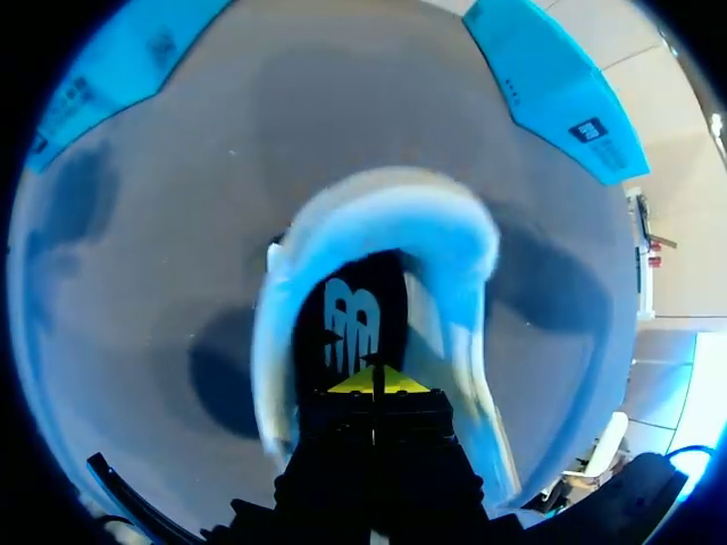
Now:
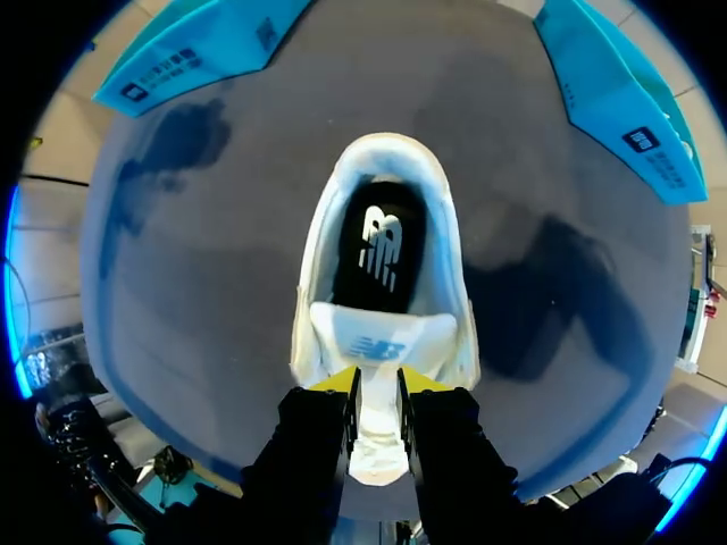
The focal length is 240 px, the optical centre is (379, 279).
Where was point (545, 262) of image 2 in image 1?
[512, 274]
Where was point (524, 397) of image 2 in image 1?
[516, 409]
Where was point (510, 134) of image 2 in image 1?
[453, 137]
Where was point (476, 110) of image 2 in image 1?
[412, 113]
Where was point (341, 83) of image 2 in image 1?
[246, 98]
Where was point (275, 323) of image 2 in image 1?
[226, 426]
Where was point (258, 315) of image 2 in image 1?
[203, 420]
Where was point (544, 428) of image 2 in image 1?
[540, 424]
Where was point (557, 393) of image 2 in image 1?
[544, 391]
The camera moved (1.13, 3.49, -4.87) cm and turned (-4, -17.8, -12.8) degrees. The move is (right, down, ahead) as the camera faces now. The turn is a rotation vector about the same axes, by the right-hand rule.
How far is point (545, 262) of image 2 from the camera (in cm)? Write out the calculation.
Match in image 1: (512, 274)
Lens distortion: too large to triangulate
Depth ≈ 20.7 cm
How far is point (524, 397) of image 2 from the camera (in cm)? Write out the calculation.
Match in image 1: (516, 409)
Lens distortion: too large to triangulate
Depth ≈ 21.9 cm
